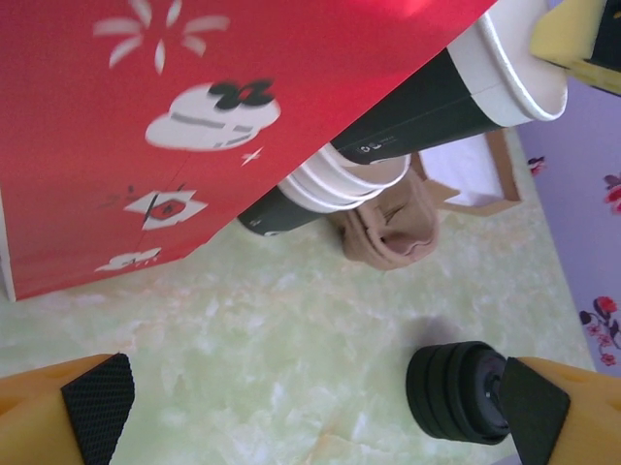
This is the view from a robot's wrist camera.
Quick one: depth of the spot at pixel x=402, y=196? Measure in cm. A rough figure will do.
39 centimeters
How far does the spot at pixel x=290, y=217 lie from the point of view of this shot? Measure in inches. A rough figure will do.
11 inches
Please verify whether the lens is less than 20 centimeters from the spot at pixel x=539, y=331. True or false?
false
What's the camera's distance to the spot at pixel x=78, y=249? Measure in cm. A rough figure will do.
18 centimeters
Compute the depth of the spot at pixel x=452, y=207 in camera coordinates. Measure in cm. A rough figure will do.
51 centimeters
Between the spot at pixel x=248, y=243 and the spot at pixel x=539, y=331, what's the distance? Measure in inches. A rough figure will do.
18 inches
